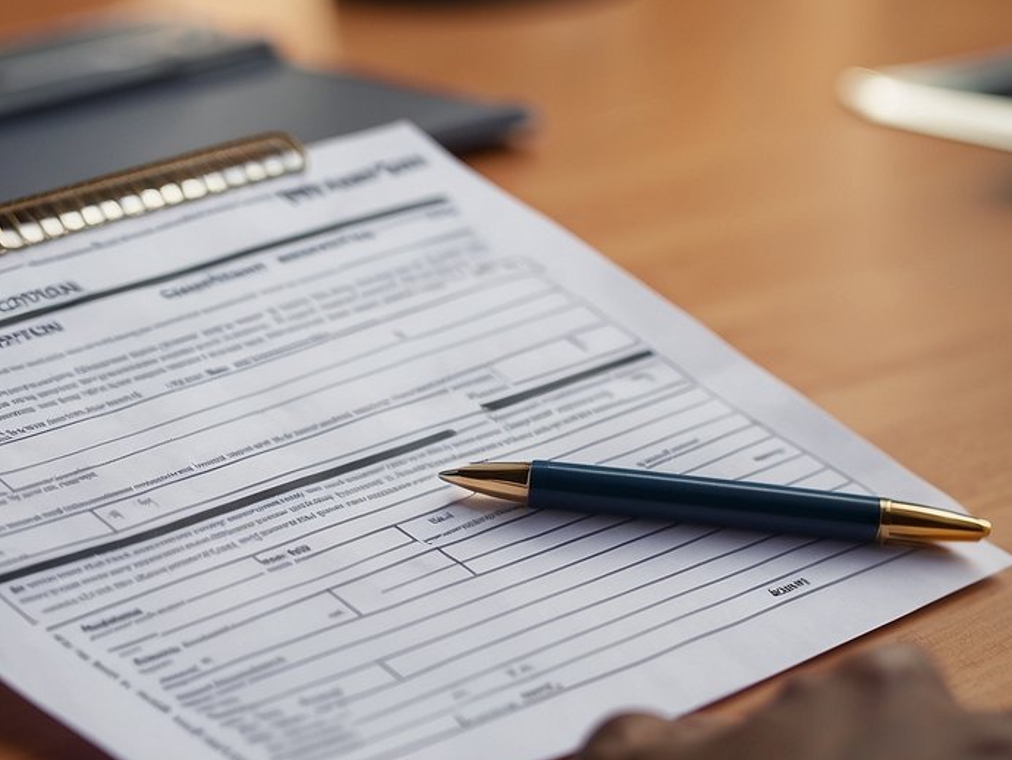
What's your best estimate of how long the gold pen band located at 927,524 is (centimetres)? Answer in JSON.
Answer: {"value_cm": 2.7}
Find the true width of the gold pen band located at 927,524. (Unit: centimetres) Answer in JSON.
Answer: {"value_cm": 0.8}
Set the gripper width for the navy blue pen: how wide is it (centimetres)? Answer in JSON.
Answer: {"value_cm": 0.9}
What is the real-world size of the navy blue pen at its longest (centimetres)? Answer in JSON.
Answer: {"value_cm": 13.3}
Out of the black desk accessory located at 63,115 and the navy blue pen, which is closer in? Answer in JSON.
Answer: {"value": "navy blue pen"}
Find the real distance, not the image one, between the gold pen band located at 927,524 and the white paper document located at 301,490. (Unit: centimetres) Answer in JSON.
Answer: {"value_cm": 15.2}
